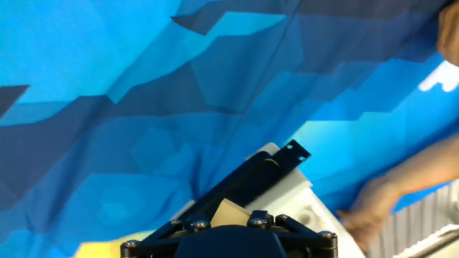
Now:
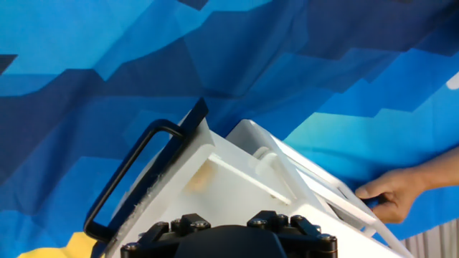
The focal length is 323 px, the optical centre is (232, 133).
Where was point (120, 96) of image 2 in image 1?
[130, 117]
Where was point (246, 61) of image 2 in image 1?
[247, 79]
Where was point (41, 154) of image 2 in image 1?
[53, 175]
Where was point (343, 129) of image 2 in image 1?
[331, 133]
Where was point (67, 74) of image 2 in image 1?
[80, 101]
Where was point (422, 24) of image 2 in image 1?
[401, 39]
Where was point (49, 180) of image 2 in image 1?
[61, 199]
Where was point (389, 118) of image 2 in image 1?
[370, 122]
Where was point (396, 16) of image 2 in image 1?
[380, 34]
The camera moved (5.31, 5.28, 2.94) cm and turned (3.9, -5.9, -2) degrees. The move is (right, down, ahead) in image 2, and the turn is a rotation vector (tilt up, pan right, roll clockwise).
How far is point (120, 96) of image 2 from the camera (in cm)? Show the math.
Match in image 1: (130, 117)
Lens distortion: small
With the camera's turn undone = (130, 117) rotated by (-3.9, 5.9, 2) degrees = (166, 136)
Shift in x = 166 − 120 = 46 px
Pixels from centre = 166 − 232 = -66 px
Depth = (focal length × move right − pixels from centre × move ahead) / shift = (323 × 5.31 − (-66) × 2.94) / 46 = (1715.13 − (-194.04)) / 46 = 1909.17 / 46 = 41.5 cm
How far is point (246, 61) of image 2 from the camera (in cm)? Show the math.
Match in image 1: (247, 79)
Lens distortion: small
With the camera's turn undone = (247, 79) rotated by (-3.9, 5.9, 2) degrees = (282, 102)
Shift in y = 102 − 61 = 41 px
Pixels from centre = 102 − 133 = -31 px
Depth = (focal length × move down − pixels from centre × move ahead) / shift = (323 × 5.28 − (-31) × 2.94) / 41 = (1705.44 − (-91.14)) / 41 = 1796.58 / 41 = 43.8 cm
